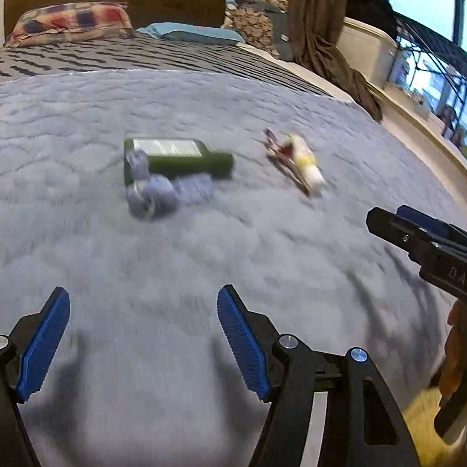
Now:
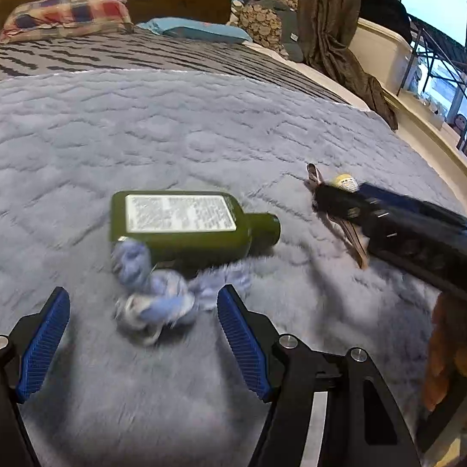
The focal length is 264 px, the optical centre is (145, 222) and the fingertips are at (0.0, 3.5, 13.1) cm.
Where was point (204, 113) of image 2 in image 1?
[190, 101]
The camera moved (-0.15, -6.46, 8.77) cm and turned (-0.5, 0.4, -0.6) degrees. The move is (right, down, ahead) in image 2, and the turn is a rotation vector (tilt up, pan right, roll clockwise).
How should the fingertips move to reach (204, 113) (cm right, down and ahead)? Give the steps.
Match in image 1: (190, 101)
Lens distortion: large, but it has little effect on this depth
Corrected for the turn = (190, 101) rotated by (0.5, -0.4, 0.6) degrees = (190, 99)
Shift in x = 190 - 204 = -14 px
Pixels from centre = 190 - 145 = 45 px
Depth = (focal length · move right - pixels from centre · move ahead) / shift = (264 · (-0.15) - 45 · 8.77) / (-14) = (-39.6 - 394.65) / (-14) = -434.25 / (-14) = 31.0 cm
Right of the camera ≈ 7.5 cm
Down from the camera ≈ -14.0 cm
Offset = (right, down, depth) - fingertips = (7.5, -14.0, 31.0) - (0.0, 3.5, 13.1) = (7.5, -17.5, 17.9) cm
Between the fingers? no
